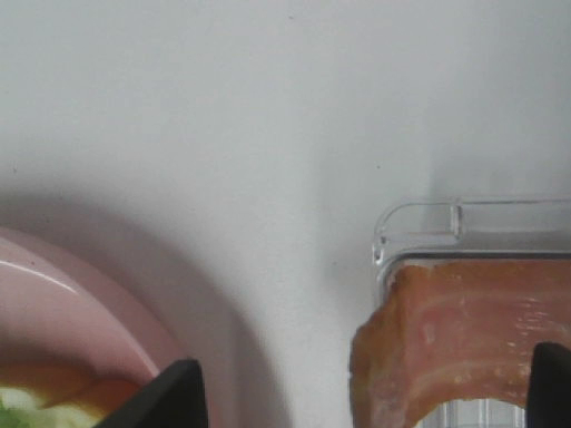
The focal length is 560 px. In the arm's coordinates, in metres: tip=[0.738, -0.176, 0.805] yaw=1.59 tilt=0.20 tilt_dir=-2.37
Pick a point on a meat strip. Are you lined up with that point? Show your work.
Meat strip: pixel (490, 323)
Where the gripper would land: (357, 392)
Gap right in the image ≈ 0.035 m
Gap up in the image ≈ -0.004 m
Image right, in the arm's axes = (cos(yaw), sin(yaw)) = (cos(1.59), sin(1.59)) = (-0.019, 1.000)
Image up, in the arm's axes = (-sin(yaw), cos(yaw)) = (-1.000, -0.019)
Move = gap right × image right + gap up × image up = 0.035 × (-0.019, 1.000) + (-0.004) × (-1.000, -0.019) = (0.003, 0.035) m
Target = tip + move = (0.738, -0.176) + (0.003, 0.035) = (0.741, -0.141) m
Distance to move = √(0.003² + 0.035²) = 0.035 m
Lined up (within 0.02 m)? 0.035 ≥ 0.02, so no
